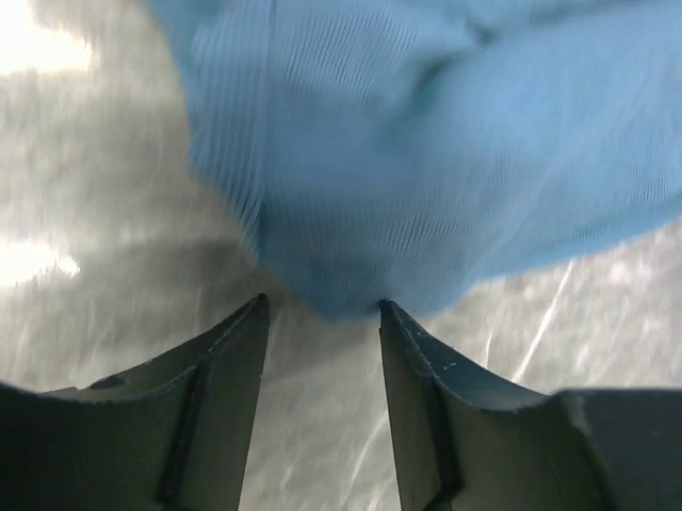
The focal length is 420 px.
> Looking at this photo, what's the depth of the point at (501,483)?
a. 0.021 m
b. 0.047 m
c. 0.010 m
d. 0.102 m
b
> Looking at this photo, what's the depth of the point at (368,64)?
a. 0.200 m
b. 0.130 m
b
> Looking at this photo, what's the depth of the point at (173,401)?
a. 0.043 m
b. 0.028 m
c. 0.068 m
c
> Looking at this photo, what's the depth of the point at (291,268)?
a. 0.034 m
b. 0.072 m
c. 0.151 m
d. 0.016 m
c
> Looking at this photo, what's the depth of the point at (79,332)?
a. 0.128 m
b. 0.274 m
a
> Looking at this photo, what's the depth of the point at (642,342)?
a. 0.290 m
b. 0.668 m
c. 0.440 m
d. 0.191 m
a
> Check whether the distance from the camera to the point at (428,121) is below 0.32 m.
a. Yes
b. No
a
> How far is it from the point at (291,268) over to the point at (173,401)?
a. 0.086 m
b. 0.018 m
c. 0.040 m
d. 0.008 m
a
